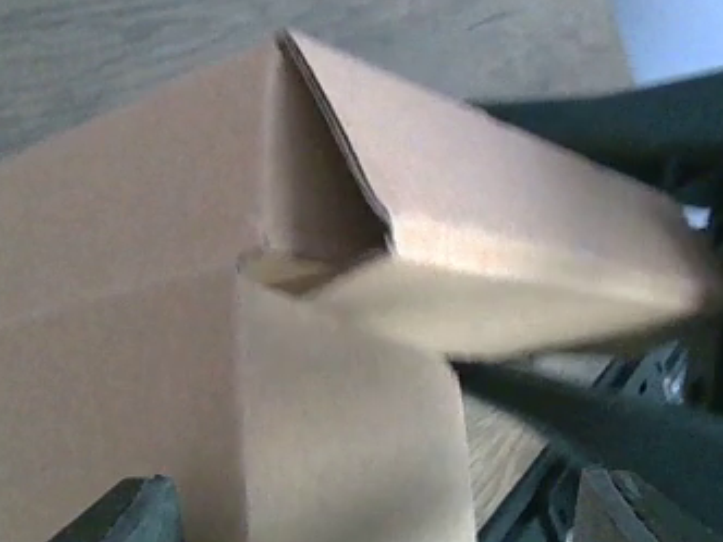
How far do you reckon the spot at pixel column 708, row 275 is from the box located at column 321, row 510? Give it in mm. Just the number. 111
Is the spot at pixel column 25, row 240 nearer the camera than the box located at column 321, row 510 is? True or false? false
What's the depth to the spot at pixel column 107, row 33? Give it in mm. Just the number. 332
